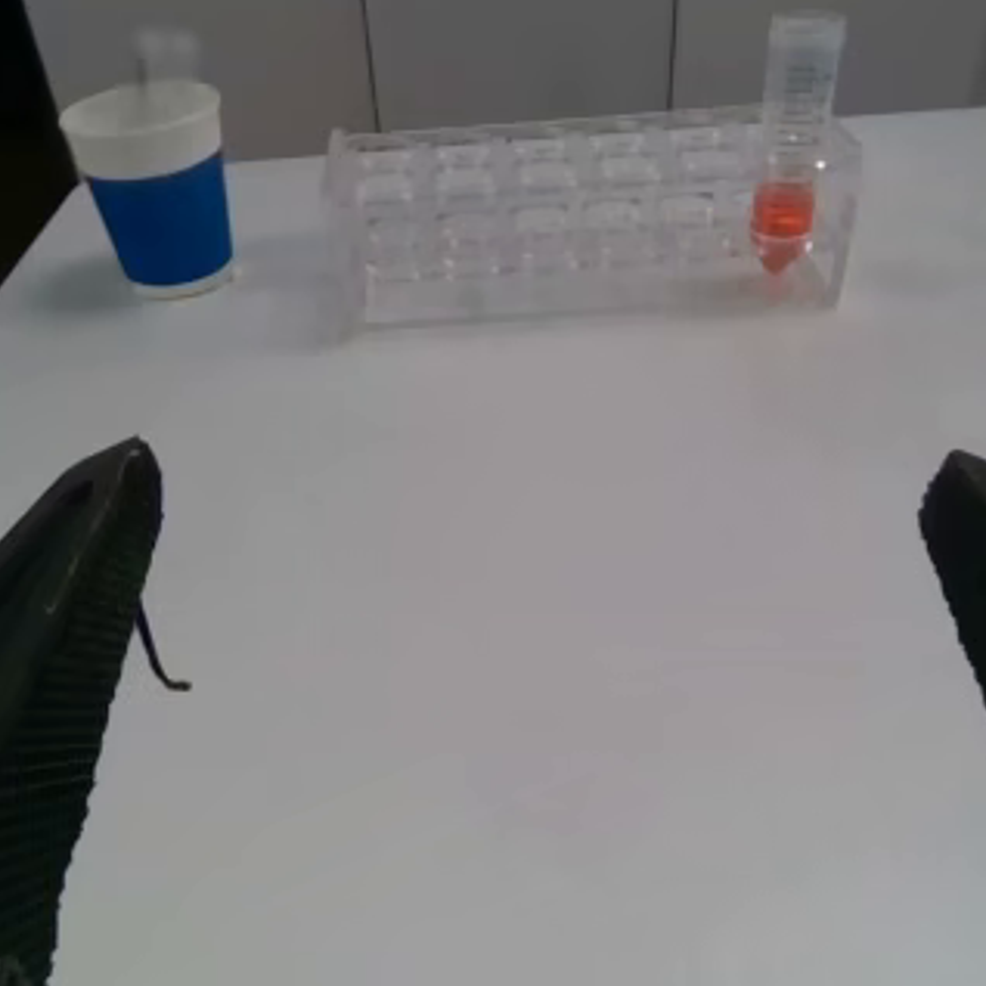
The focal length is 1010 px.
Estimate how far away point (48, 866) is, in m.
0.085
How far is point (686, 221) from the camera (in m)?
0.458
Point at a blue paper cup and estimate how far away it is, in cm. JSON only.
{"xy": [144, 134], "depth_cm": 46.7}
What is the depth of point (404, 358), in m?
0.465
